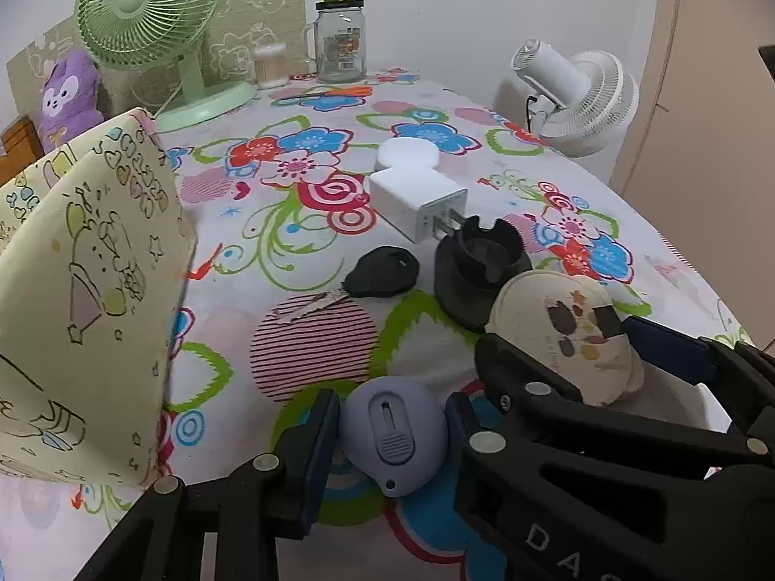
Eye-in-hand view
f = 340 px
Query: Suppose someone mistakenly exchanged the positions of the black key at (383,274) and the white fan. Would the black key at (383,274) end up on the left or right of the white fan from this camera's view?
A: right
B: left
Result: A
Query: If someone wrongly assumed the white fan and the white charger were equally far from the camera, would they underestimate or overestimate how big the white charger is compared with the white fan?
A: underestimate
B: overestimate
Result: B
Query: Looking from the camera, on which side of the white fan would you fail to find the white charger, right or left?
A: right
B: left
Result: A
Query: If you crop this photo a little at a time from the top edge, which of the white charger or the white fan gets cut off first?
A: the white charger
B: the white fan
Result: B
